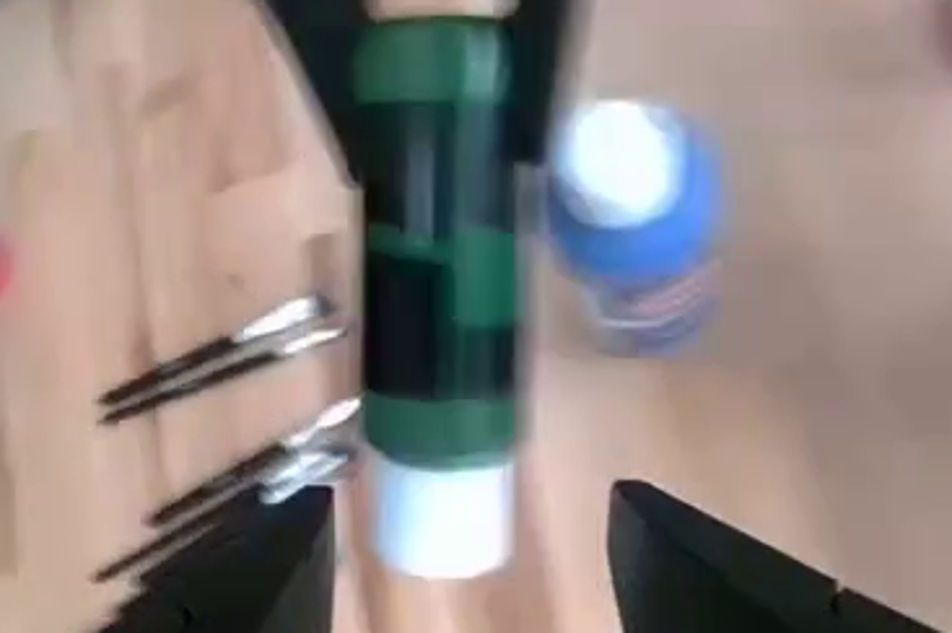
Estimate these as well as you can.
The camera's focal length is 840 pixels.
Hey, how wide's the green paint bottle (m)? 0.028 m
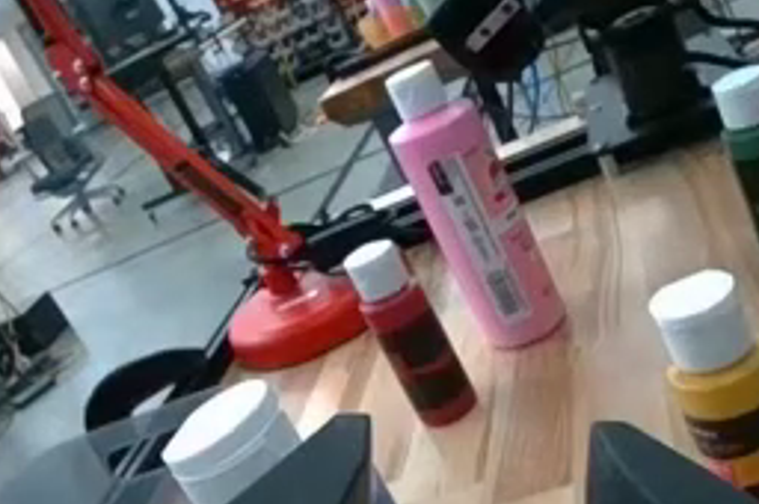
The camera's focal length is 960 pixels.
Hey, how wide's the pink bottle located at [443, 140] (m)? 0.046 m
